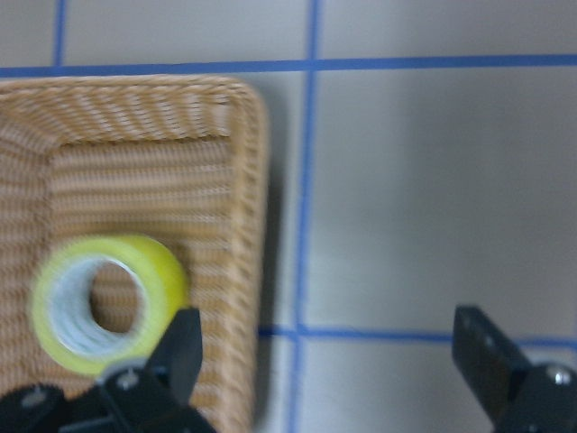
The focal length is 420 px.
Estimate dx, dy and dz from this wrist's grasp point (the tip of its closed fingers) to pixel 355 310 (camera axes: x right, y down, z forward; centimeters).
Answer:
(3.9, 4.2, 19.6)

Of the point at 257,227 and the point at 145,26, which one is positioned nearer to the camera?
the point at 257,227

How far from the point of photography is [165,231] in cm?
36.5

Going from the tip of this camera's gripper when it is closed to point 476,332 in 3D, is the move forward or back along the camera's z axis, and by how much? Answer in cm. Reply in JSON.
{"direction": "back", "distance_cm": 3.3}

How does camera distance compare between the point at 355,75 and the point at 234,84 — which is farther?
the point at 355,75

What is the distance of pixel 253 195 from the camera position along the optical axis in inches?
11.84

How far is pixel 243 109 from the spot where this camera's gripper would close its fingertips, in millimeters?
195

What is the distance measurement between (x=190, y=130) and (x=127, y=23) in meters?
0.119

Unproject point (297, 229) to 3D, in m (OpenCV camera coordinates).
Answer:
(0.001, 0.012, 0.357)

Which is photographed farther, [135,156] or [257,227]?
[135,156]

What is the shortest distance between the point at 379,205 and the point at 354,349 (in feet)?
0.404

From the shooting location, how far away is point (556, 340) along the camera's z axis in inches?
13.43

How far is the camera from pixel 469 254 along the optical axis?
34.6 cm

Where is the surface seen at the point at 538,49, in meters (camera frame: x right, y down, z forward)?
(0.197, -0.135, 0.341)

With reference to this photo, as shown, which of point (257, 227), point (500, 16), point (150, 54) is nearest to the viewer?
point (257, 227)

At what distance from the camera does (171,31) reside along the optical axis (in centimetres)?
37.0

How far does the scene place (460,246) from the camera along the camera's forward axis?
34.6cm

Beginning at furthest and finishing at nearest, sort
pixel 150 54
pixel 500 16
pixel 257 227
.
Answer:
pixel 150 54, pixel 500 16, pixel 257 227

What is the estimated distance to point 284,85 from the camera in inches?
14.11

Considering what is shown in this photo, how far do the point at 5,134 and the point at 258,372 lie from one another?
292mm

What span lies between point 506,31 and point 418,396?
0.310 m

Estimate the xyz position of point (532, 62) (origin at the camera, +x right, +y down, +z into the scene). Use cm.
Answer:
(19.2, -12.4, 34.1)

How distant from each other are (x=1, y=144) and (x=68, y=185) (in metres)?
0.060

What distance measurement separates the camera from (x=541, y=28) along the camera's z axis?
0.341m

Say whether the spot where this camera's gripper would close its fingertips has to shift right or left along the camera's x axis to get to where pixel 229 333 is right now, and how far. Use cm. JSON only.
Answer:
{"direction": "left", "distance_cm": 5.9}

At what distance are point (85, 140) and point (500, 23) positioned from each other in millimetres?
369

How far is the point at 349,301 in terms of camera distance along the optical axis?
35.5 cm
